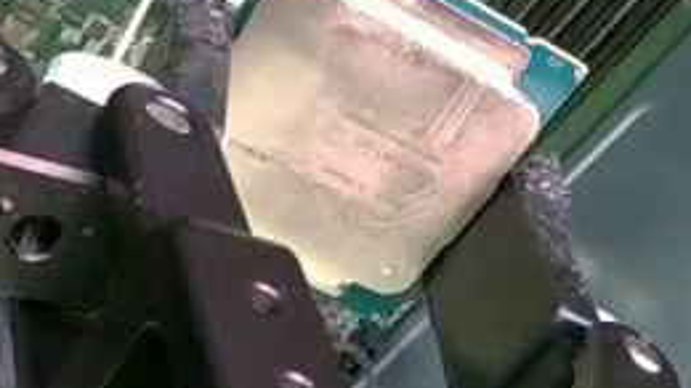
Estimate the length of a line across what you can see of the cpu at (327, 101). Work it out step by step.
Actual size ≈ 4.2 cm
Edge pixels: (232, 45), (488, 197)
Apparent size = √((488 - 232)² + (197 - 45)²) = 298 px
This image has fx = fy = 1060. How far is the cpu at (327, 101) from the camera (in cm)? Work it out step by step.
Distance = focal length × actual size / apparent size = 1060 × 4.2 / 298 = 14.9 cm
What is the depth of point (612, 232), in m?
0.256
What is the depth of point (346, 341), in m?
0.325
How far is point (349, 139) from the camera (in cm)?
14.4
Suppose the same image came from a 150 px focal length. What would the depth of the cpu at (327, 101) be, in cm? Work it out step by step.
Distance = focal length × actual size / apparent size = 150 × 4.2 / 298 = 2.1 cm
